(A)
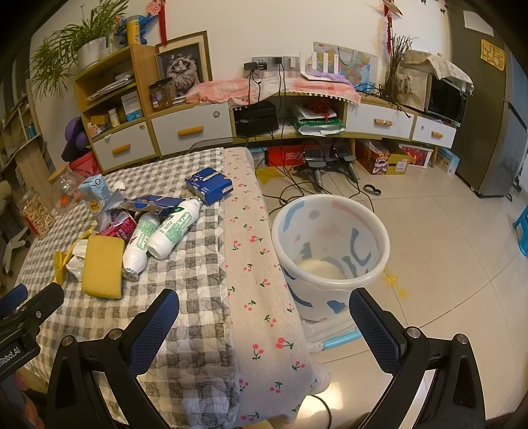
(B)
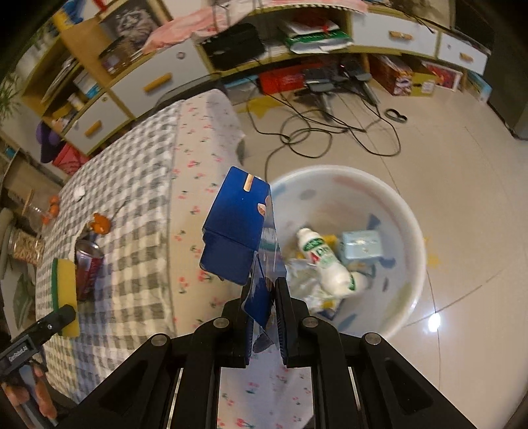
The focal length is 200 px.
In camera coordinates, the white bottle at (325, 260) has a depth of 24.3 centimetres.
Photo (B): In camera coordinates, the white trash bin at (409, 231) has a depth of 15.7 centimetres.
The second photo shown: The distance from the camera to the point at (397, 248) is 18.6 centimetres.
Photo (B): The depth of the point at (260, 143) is 64.1 centimetres.
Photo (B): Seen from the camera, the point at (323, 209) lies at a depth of 26.3 centimetres.
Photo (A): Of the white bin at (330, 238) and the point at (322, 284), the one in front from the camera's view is the point at (322, 284).
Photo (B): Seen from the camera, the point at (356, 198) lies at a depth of 21.3 centimetres.
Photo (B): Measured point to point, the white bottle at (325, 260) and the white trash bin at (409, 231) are 11.2 centimetres apart.
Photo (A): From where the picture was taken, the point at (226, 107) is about 73.9 centimetres away.
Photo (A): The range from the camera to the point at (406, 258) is 59.9 centimetres.
